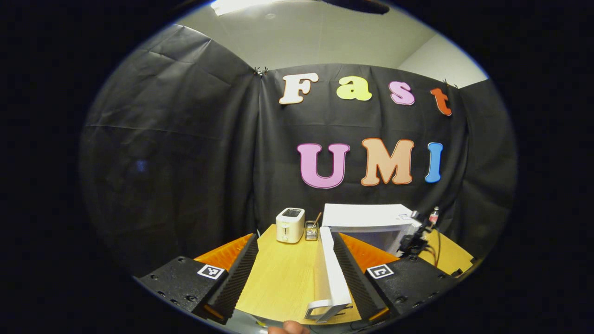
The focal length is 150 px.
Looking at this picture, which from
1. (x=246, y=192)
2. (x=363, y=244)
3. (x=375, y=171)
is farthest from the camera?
(x=246, y=192)

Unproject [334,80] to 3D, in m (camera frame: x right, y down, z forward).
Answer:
(0.271, -0.705, 0.838)

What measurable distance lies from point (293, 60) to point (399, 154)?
1.269 meters

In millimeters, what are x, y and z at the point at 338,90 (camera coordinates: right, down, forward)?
(287, -603, 842)

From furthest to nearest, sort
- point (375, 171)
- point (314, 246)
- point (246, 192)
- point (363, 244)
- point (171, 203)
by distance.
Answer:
point (246, 192) → point (375, 171) → point (314, 246) → point (171, 203) → point (363, 244)

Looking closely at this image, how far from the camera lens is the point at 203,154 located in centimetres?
60.0

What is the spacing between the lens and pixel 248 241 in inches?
5.03

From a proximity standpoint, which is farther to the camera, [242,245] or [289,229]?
[289,229]

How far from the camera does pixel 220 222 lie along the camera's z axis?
672 mm

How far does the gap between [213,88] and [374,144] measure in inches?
38.53

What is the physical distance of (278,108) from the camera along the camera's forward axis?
0.954 meters

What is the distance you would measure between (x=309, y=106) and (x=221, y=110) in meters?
0.554

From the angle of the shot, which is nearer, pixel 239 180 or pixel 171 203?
pixel 171 203

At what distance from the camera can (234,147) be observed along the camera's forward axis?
0.836 metres

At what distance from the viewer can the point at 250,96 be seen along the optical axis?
0.909 metres

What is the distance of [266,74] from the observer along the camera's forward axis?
976 millimetres

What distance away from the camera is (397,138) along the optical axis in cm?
73.2

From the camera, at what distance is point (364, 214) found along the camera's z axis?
21.06 inches

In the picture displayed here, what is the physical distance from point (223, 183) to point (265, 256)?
0.470 m

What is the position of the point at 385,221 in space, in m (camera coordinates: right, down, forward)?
(0.322, 0.212, 0.432)

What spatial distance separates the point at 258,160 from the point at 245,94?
549mm

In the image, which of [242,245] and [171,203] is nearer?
[242,245]

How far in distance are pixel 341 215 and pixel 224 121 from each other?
2.575 feet
